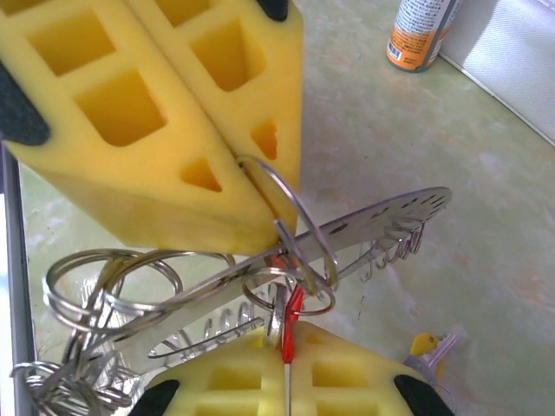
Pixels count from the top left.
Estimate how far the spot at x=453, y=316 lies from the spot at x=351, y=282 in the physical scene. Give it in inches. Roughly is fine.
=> 3in.
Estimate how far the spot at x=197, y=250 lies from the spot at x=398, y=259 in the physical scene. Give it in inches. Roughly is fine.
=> 9in.
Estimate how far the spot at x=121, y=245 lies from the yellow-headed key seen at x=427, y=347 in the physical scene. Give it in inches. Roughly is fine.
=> 9in.
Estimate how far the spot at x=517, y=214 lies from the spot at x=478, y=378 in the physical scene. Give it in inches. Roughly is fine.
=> 5in.
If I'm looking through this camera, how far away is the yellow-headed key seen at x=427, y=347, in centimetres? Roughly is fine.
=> 23cm.
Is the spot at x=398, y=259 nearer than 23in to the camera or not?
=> Yes.
